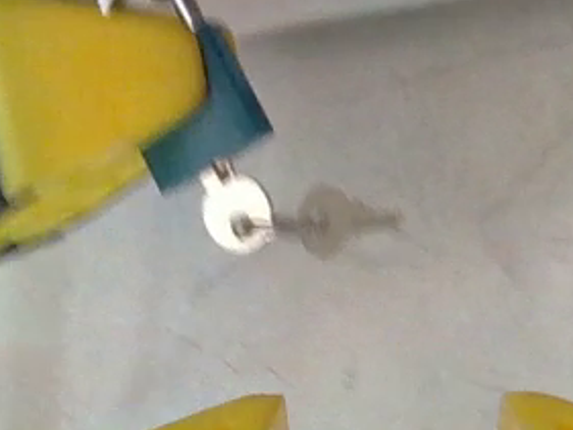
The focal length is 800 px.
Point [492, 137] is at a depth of 20 cm.
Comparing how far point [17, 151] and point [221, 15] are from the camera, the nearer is point [17, 151].
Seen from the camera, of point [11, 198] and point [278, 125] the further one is point [278, 125].
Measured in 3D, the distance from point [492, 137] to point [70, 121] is 11 cm.
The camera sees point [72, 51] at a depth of 14 cm.
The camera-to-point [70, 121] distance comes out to 14 cm.
